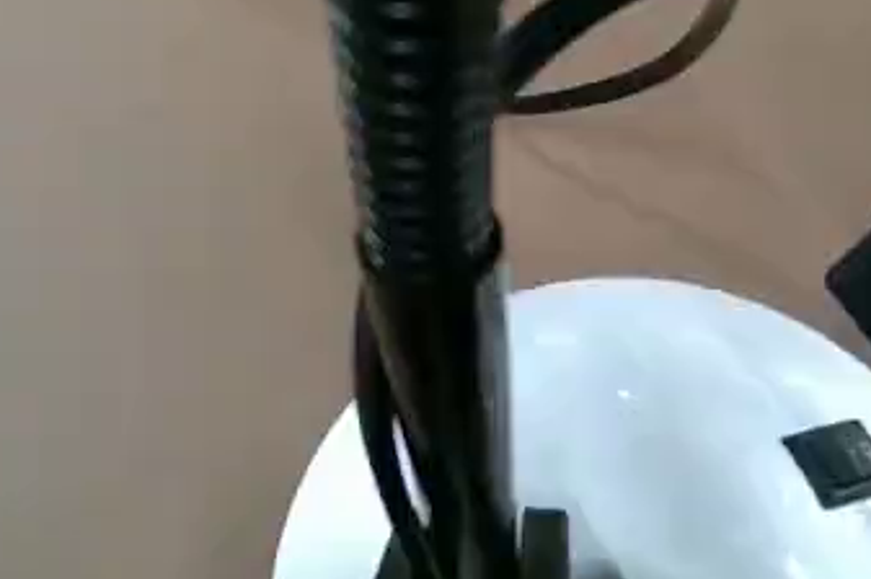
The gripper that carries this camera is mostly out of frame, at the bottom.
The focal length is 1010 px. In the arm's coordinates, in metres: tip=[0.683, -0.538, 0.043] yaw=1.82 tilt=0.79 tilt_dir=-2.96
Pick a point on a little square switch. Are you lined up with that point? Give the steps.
Little square switch: at (830, 458)
Where the gripper would land, going straight down: (486, 566)
Offset right in the image ≈ 0.068 m
Offset up in the image ≈ 0.032 m
Image right, in the arm's axes = (cos(yaw), sin(yaw)) = (cos(1.82), sin(1.82)) = (-0.247, 0.969)
Image up, in the arm's axes = (-sin(yaw), cos(yaw)) = (-0.969, -0.247)
Move = offset right × image right + offset up × image up = 0.068 × (-0.247, 0.969) + 0.032 × (-0.969, -0.247) = (-0.048, 0.058) m
Target = tip + move = (0.683, -0.538) + (-0.048, 0.058) = (0.635, -0.480) m
Length of the move = √((-0.048)² + 0.058²) = 0.075 m
Lined up (within 0.02 m)? 0.075 ≥ 0.02, so no
